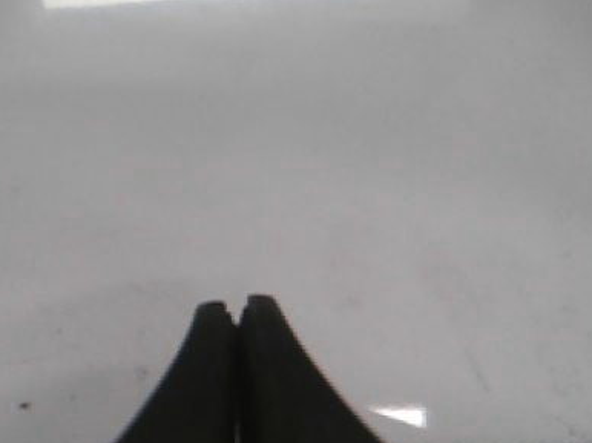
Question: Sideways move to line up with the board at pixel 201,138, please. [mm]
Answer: 8 mm to the left.

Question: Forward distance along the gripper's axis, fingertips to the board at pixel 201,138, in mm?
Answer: Approximately 55 mm.

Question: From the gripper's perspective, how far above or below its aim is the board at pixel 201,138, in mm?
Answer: 17 mm up.

